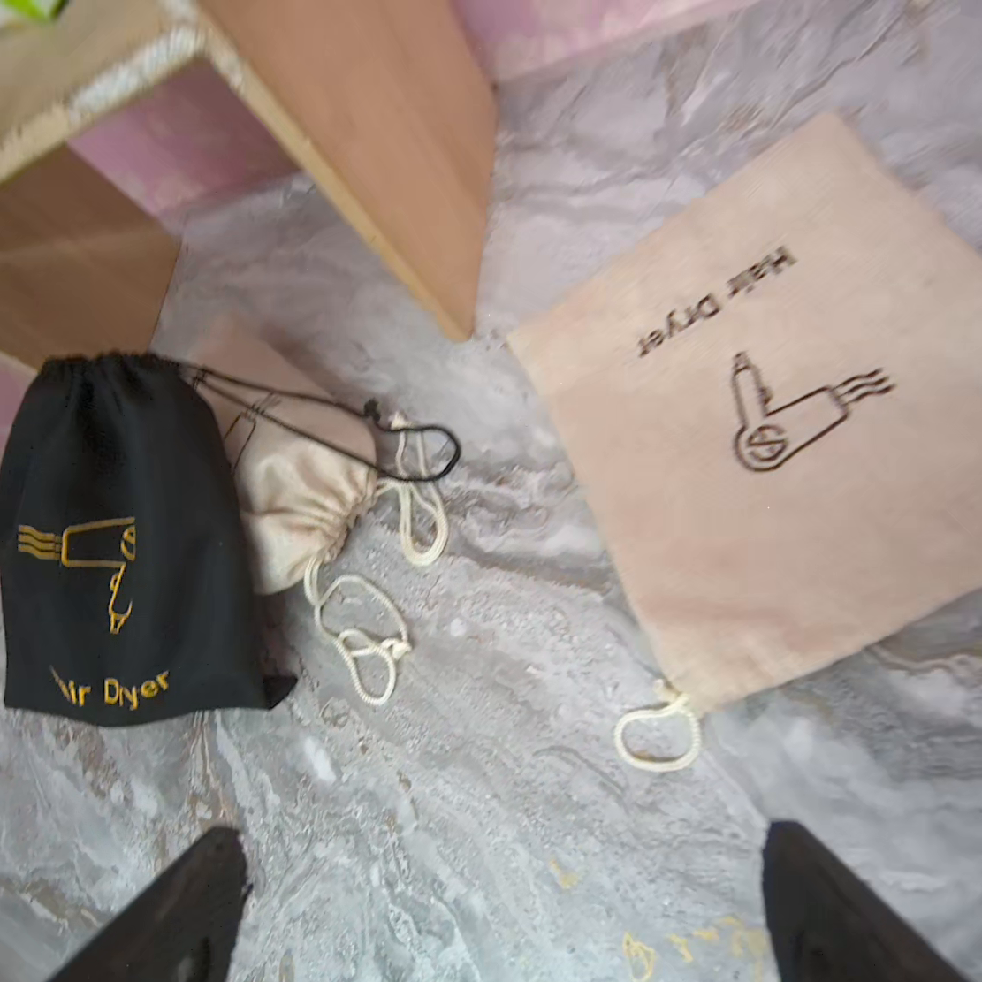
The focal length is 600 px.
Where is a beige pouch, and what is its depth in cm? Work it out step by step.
Position in the image: (843, 432)
Opposite edges: (691, 206), (924, 615)
Apparent size = √((924 - 691)² + (615 - 206)²) = 471 px
Actual size ≈ 24.0 cm
Depth = focal length · actual size / apparent size = 600 · 24.0 / 471 = 30.6 cm
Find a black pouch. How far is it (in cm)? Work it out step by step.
Position in the image: (118, 532)
Opposite edges: (114, 354), (152, 720)
Apparent size = √((152 - 114)² + (720 - 354)²) = 368 px
Actual size ≈ 19.8 cm
Depth = focal length · actual size / apparent size = 600 · 19.8 / 368 = 32.3 cm
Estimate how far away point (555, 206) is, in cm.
41.0
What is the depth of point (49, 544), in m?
0.330
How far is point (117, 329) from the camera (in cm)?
57.8
